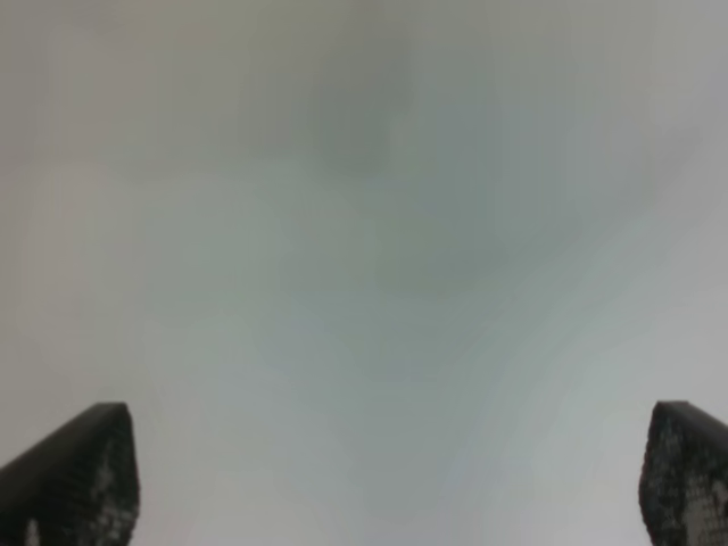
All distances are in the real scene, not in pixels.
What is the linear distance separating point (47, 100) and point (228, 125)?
0.212 feet

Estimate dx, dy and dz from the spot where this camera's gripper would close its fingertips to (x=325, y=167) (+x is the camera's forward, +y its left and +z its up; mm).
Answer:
(133, 18, 71)

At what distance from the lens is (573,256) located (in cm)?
25.8

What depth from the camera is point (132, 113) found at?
0.248 m

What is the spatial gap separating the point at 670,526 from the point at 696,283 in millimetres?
171

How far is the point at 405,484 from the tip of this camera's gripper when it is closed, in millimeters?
171

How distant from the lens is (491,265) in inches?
10.23

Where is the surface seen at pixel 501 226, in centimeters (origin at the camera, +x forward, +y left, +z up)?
(25.7, -5.2, 1.9)

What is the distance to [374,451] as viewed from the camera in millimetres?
278

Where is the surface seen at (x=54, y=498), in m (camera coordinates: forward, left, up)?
(0.093, 0.041, -0.030)

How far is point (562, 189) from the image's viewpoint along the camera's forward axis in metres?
0.253

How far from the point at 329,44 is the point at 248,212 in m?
0.067

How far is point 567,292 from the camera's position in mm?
262

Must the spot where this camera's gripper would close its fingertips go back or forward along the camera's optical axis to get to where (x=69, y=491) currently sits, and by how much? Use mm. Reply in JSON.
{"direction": "back", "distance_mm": 23}

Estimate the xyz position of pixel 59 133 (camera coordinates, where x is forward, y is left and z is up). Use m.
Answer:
(0.251, 0.110, 0.052)

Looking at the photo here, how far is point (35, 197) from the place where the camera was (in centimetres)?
25.9

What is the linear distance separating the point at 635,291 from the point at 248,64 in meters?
0.165

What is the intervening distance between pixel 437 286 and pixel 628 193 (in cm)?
7.7

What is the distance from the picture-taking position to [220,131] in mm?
250

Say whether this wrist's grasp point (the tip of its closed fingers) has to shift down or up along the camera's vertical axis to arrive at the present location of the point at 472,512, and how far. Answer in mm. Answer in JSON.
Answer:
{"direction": "down", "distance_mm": 65}

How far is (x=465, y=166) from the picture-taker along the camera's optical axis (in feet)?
0.826
